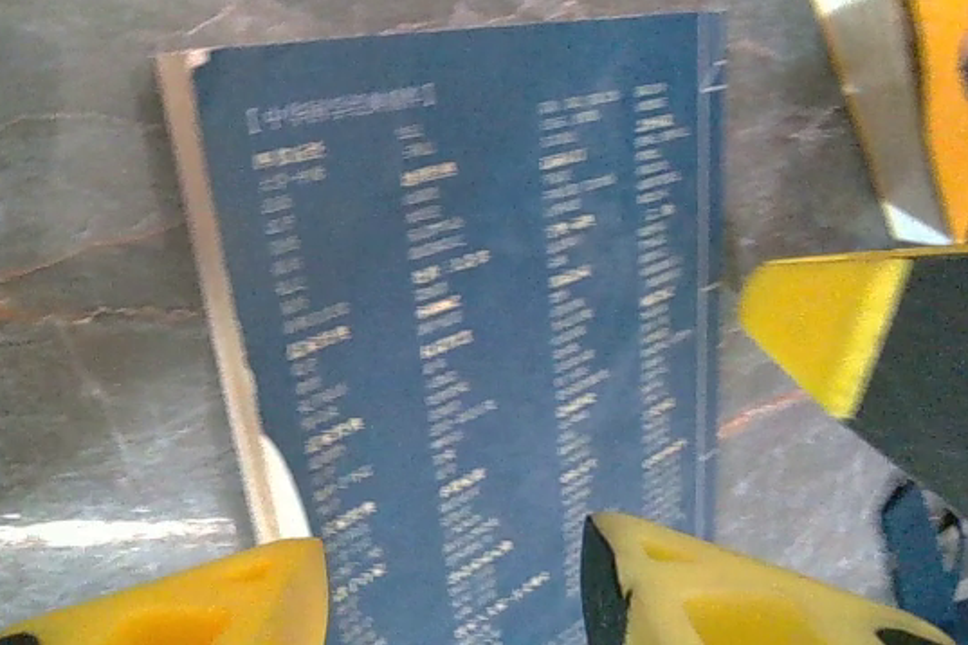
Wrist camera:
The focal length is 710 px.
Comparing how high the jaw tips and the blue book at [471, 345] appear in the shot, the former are lower.
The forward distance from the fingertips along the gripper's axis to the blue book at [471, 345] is 2.0 inches.
